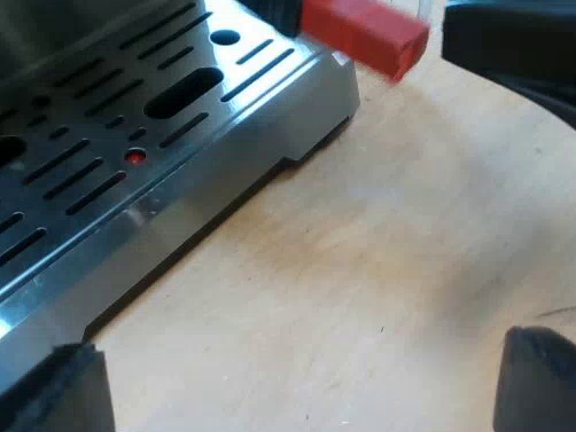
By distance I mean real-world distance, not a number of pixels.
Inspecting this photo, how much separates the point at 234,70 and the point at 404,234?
0.446 feet

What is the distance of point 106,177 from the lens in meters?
0.34

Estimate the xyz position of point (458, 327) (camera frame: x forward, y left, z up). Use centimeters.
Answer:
(35.7, -8.7, -5.7)

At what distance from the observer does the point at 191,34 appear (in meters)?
0.43

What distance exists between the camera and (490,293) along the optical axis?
0.37m

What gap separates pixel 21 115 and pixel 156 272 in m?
0.11

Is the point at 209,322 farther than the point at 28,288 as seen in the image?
Yes

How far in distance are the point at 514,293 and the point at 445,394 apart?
7.7 centimetres

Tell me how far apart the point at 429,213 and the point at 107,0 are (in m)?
0.23

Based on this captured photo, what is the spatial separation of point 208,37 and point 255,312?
175 millimetres

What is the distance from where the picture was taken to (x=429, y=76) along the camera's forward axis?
0.51 m

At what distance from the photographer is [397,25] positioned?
254mm

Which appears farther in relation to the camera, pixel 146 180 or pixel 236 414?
pixel 146 180

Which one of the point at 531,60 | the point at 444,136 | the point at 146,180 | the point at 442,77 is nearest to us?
the point at 531,60

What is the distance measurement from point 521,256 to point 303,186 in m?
0.13

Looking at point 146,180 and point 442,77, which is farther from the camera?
point 442,77

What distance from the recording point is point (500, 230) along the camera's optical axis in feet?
1.33

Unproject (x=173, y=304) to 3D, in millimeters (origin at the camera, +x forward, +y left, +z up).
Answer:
(358, 59, -46)

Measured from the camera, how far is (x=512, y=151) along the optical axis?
454 mm

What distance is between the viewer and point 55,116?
36.8 cm

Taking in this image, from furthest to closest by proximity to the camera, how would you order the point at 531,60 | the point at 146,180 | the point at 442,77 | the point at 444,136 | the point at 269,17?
the point at 442,77 > the point at 444,136 > the point at 146,180 > the point at 269,17 > the point at 531,60

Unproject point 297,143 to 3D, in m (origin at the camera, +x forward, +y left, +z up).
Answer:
(0.408, -0.006, 0.042)

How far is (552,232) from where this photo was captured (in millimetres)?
407
